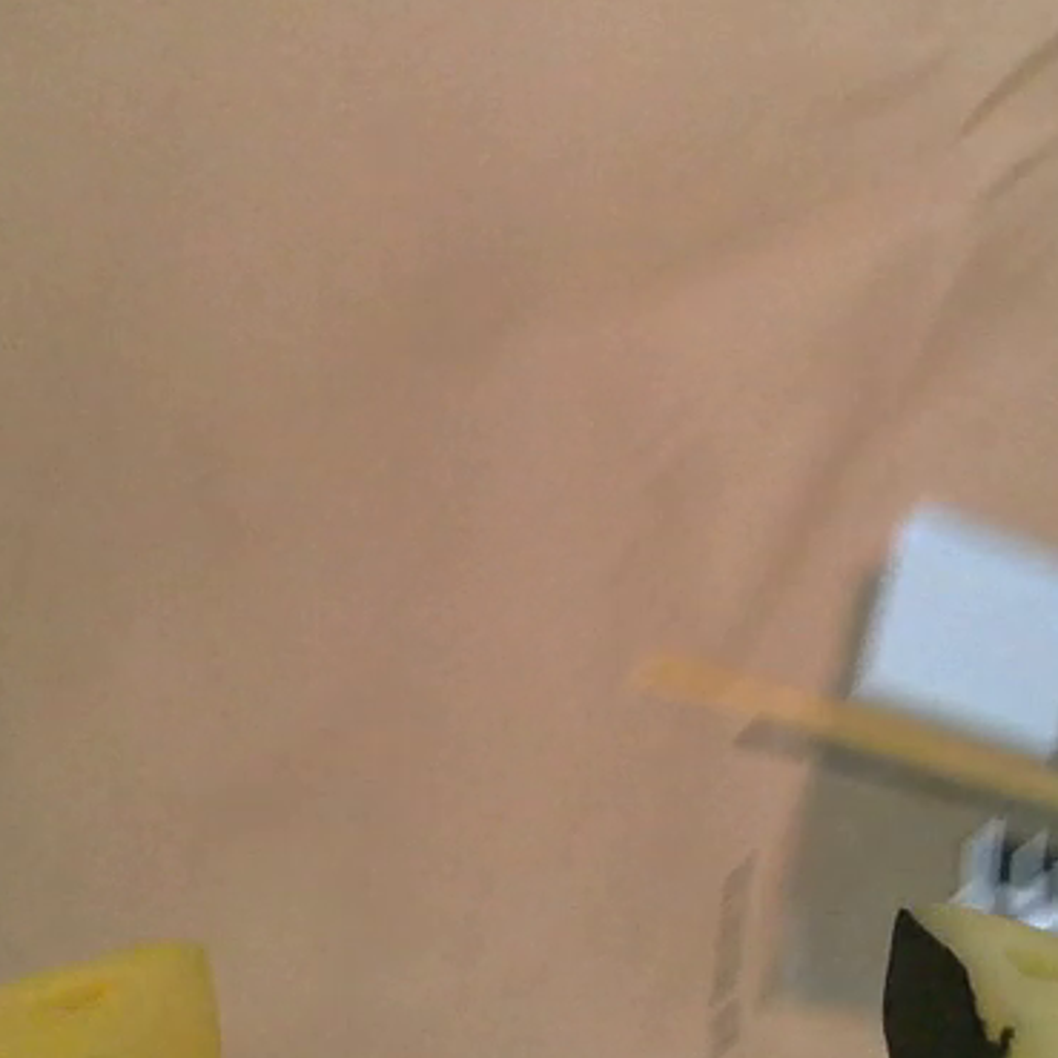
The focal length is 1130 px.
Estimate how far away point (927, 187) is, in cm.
24.9
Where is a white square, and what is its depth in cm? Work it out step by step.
Position in the image: (984, 617)
Edge pixels: (955, 729), (1019, 536)
Size in pixels = sqrt((1019 - 955)**2 + (729 - 536)**2) = 203 px
Real size ~ 4.7 cm
Depth = focal length * real size / size in pixels = 1130 * 4.7 / 203 = 26.2 cm
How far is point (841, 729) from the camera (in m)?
0.239
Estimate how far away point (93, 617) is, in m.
0.183
